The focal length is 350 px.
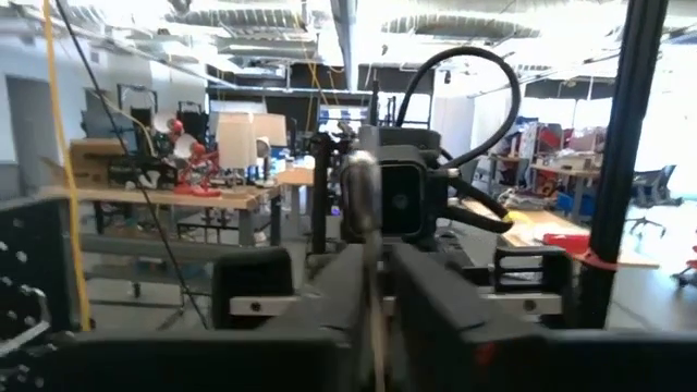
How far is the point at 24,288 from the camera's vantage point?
254 millimetres

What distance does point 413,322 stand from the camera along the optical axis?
0.088 m

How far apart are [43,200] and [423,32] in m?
4.446

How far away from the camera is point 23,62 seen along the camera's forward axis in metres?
4.832

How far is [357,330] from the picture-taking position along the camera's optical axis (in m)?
0.065

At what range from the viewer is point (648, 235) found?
422.8 centimetres

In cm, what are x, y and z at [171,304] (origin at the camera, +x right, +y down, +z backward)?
(-136.7, 79.7, -266.2)

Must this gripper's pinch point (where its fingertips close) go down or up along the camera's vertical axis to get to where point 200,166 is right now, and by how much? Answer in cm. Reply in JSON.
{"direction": "up", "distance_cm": 21.2}

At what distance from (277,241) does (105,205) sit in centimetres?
123.5

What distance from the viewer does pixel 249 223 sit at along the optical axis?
2.042 metres

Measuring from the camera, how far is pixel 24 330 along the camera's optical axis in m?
0.255

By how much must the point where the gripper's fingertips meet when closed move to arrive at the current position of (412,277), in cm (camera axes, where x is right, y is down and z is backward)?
(0.5, 0.0, 2.3)

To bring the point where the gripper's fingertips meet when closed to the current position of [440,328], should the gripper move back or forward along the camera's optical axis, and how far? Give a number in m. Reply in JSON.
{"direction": "back", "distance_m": 0.040}

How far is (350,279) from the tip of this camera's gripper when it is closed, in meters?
0.032

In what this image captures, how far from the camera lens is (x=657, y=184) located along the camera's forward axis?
14.999ft

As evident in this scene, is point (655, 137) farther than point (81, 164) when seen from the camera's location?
Yes

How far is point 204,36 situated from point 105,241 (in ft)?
12.912

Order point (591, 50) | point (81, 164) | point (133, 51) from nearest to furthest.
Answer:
point (81, 164) → point (591, 50) → point (133, 51)

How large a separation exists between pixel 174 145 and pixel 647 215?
562.4cm

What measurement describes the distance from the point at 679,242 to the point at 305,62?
17.185 feet

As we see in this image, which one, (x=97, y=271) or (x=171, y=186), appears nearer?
(x=171, y=186)

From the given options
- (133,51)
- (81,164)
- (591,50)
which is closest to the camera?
(81,164)

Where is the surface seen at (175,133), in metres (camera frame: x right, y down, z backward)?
(-0.943, -0.355, -1.885)

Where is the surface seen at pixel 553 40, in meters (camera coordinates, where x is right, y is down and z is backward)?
(2.436, -1.911, -4.205)

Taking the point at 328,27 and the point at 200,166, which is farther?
the point at 328,27

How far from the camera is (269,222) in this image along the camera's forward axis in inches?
94.99

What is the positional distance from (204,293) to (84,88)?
475.1cm
